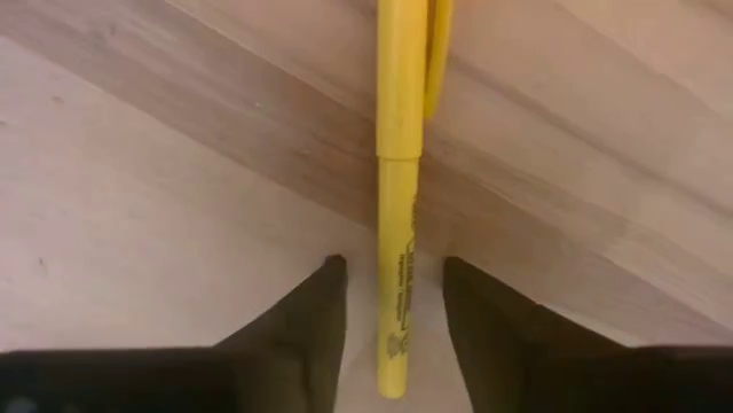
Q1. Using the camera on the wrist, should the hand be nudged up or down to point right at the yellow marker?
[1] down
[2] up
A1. 2

